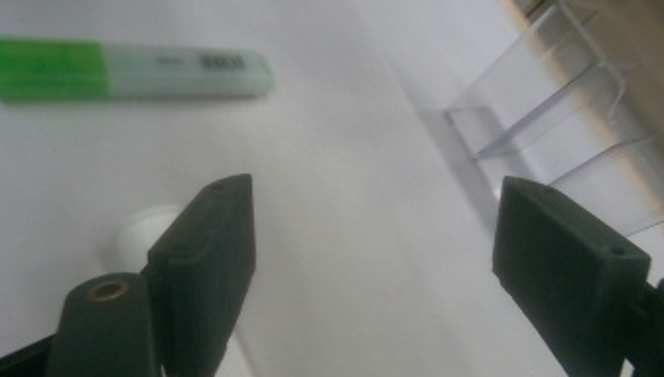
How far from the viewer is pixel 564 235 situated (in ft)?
0.249

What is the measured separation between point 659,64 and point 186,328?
1682mm

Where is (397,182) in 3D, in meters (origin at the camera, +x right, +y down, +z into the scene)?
(0.038, -0.004, 0.248)

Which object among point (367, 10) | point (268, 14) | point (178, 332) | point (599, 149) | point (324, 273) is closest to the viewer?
point (178, 332)

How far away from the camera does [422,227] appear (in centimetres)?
24.0

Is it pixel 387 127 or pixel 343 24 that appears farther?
pixel 343 24

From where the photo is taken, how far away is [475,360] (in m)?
0.213

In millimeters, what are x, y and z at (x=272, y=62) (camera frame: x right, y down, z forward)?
(-34, -73, 247)

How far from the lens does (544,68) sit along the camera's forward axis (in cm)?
24.0

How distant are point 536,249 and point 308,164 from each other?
0.150 m

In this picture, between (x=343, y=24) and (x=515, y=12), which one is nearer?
(x=343, y=24)

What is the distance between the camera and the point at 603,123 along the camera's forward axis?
219 millimetres

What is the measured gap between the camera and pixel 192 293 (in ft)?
0.218

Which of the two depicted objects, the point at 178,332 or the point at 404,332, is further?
the point at 404,332

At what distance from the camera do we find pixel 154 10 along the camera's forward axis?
0.224 metres

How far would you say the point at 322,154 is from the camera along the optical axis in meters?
0.230

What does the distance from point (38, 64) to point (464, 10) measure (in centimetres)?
36.3

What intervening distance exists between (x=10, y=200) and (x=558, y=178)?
0.261 meters

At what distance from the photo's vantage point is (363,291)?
0.662ft

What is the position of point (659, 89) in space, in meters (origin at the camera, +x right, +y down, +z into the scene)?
(0.194, -0.058, 0.248)

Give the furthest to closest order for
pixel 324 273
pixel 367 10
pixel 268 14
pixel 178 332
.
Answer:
1. pixel 367 10
2. pixel 268 14
3. pixel 324 273
4. pixel 178 332

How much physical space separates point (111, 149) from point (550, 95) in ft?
0.746
